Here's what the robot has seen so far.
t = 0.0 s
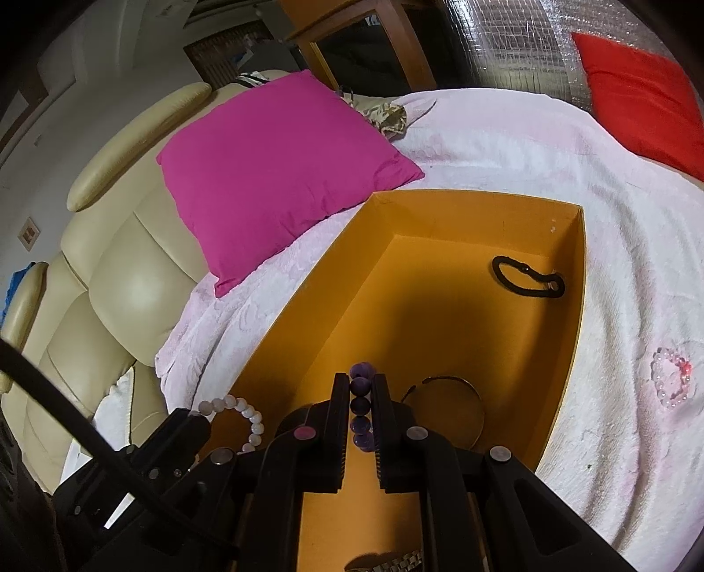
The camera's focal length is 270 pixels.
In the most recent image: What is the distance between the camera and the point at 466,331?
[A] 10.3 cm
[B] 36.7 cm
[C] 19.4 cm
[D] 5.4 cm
C
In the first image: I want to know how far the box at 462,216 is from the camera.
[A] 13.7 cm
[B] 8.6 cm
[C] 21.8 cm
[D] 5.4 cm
C
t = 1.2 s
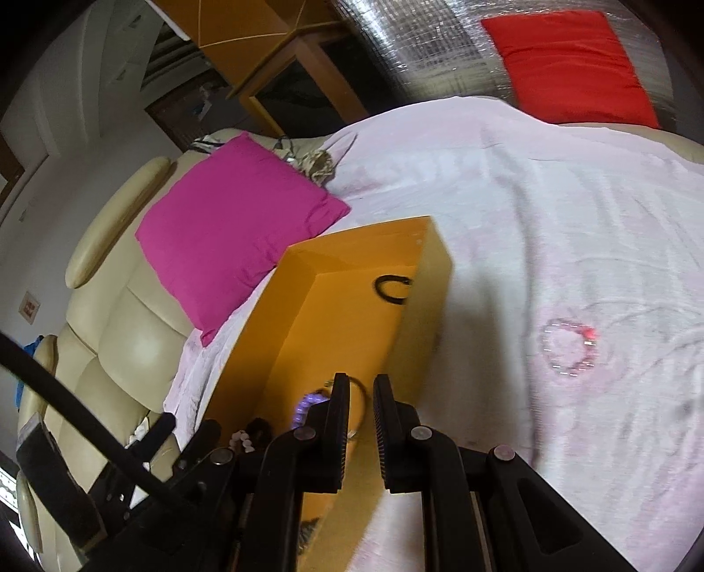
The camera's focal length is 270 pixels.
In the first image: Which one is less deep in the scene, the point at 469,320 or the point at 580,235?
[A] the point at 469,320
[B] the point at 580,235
B
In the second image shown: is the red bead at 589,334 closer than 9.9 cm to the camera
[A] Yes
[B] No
B
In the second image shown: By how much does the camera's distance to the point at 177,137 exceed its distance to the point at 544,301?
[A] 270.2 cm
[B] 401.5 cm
A
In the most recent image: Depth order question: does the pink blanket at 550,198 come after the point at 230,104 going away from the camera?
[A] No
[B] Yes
A
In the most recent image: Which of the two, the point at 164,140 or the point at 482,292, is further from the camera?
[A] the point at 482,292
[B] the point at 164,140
B
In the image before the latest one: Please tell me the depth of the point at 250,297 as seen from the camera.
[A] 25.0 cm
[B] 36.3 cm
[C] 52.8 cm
B
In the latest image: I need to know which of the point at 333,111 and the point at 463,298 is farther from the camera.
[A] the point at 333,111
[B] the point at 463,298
A
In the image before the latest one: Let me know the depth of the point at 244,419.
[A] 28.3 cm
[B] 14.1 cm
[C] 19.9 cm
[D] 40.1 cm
C
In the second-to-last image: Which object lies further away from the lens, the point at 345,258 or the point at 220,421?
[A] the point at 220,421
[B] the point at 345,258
B
